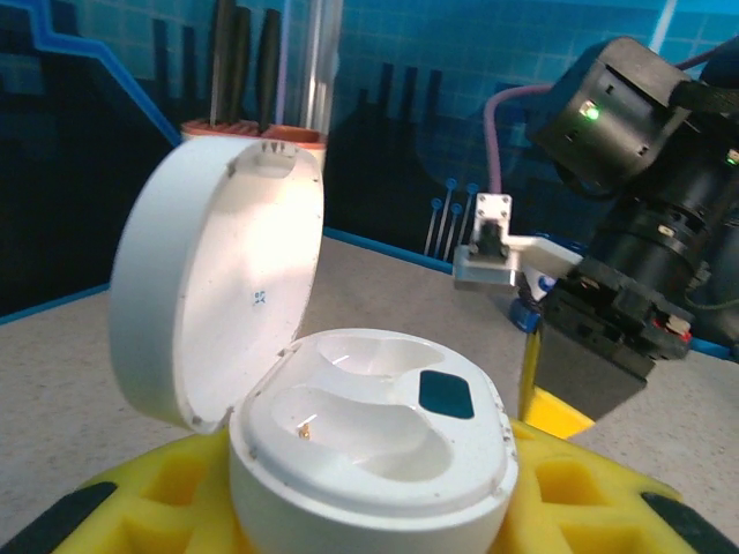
direct distance the white charging case at (370, 450)–the spot at (241, 211): 4.0cm.
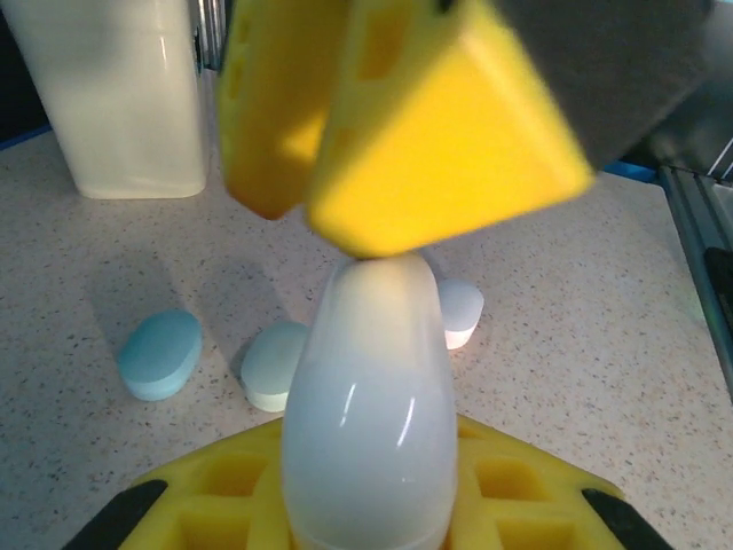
direct distance the white case at (460, 312)–the pale green case at (273, 364): 14.0cm.
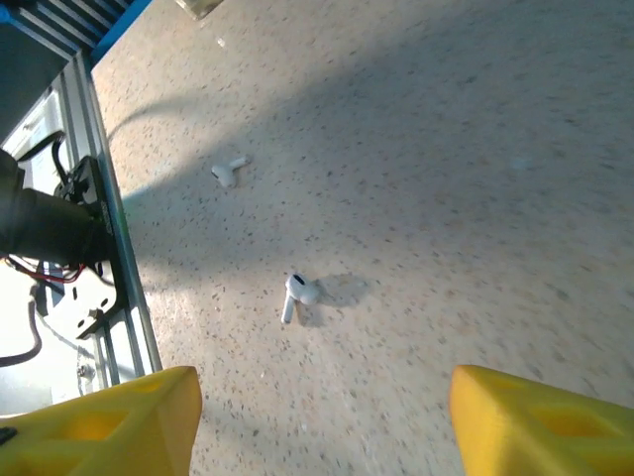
direct distance the earbud at (297, 292)–the spot at (470, 290): 10.0cm.
